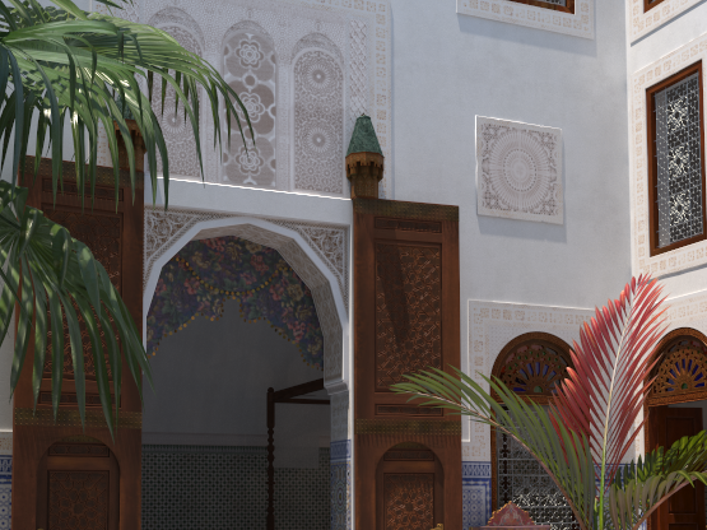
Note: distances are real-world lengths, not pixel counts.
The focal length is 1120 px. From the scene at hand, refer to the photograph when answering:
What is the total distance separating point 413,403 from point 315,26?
200 cm

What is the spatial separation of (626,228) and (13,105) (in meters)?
3.85

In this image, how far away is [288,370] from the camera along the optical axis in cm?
847

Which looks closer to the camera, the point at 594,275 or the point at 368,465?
the point at 368,465

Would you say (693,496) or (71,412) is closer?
(71,412)

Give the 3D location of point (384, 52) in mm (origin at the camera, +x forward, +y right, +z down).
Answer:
(6090, 161, -1101)

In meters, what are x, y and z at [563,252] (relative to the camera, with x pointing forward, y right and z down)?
(6.32, 1.18, -0.06)

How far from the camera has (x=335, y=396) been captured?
19.0 feet

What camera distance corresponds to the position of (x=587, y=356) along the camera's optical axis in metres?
5.31

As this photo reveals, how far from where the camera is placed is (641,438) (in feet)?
20.4

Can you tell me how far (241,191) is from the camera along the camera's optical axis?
220 inches

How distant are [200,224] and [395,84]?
4.45 ft

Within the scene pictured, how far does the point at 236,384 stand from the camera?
27.2 ft

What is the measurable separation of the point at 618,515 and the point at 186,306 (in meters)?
2.36

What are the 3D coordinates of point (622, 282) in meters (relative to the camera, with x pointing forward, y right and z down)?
(6.45, 1.54, 0.10)

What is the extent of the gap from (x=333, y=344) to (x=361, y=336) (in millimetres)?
227

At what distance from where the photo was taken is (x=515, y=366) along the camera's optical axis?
6.07 metres

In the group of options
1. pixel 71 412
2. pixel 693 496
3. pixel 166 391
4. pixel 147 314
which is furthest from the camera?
pixel 166 391

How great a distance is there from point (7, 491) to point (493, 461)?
250cm

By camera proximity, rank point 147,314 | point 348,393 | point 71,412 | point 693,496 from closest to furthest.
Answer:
1. point 71,412
2. point 147,314
3. point 348,393
4. point 693,496

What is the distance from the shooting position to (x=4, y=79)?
123 inches

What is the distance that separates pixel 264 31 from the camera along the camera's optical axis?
583 centimetres

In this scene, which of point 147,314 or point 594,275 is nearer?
point 147,314
